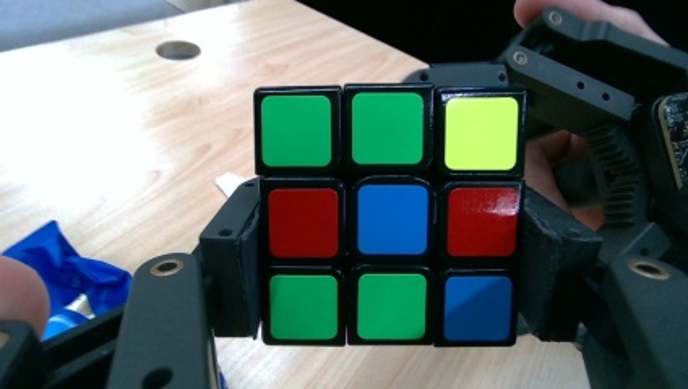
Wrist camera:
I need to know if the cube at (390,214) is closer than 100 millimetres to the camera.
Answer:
yep
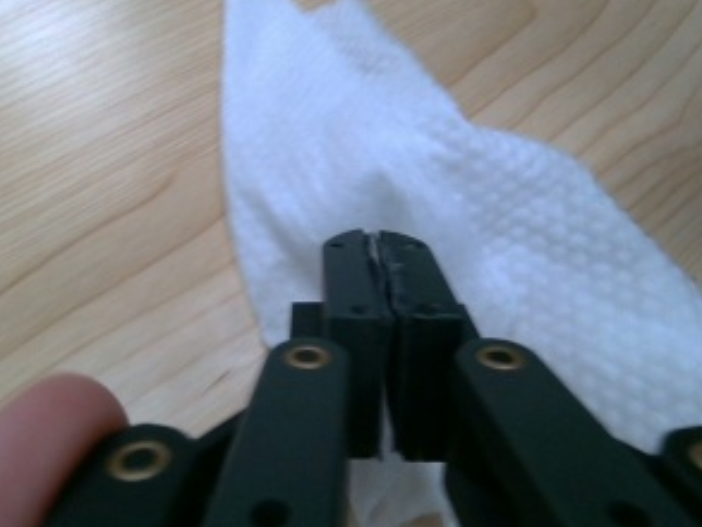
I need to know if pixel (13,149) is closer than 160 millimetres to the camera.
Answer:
yep
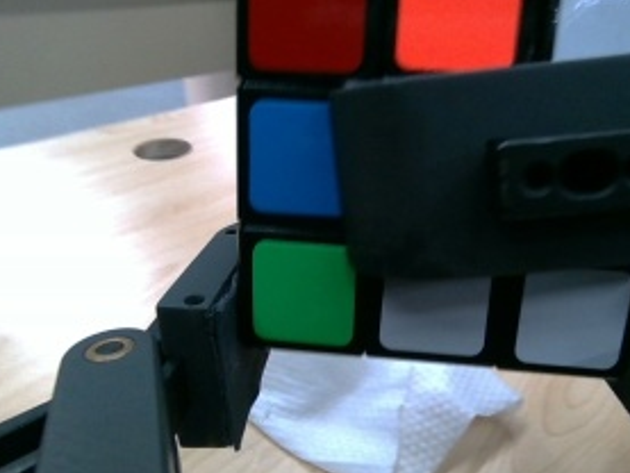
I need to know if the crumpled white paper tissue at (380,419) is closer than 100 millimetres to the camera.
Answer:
nope
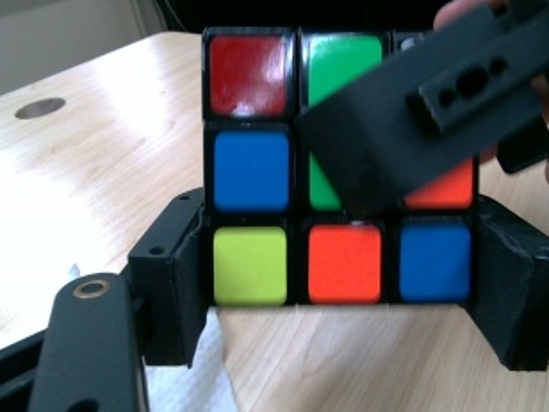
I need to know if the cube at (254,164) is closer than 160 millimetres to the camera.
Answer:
yep
